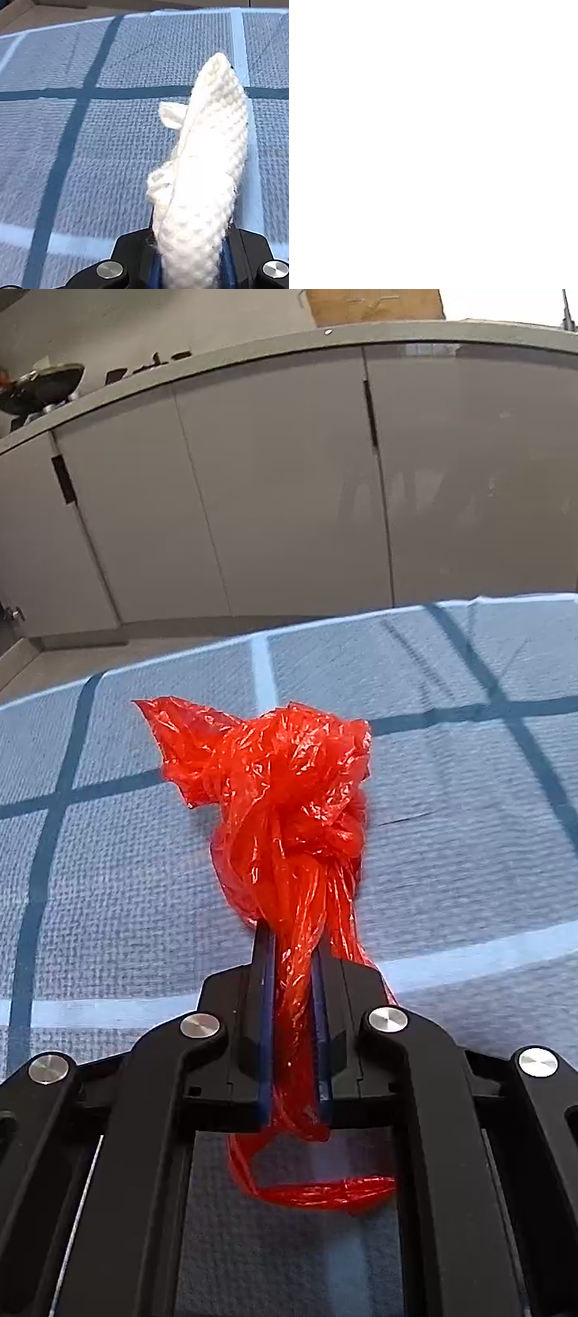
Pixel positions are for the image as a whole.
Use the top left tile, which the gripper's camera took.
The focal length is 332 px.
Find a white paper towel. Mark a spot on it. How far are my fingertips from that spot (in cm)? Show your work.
Where the fingertips would meet: at (189, 217), depth ≈ 12.9 cm
White paper towel: at (205, 160), depth ≈ 11.2 cm
Ahead = object depth - fingertip depth = 11.2 - 12.9 = -1.7 cm
Right of the fingertips ≈ 0.5 cm
Down from the fingertips ≈ -2.5 cm
Distance = √(ahead² + right² + down²) = √((-1.7)² + 0.5² + (-2.5)²) = 3.1 cm
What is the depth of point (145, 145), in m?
0.185
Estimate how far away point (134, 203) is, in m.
0.161
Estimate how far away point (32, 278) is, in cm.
13.5
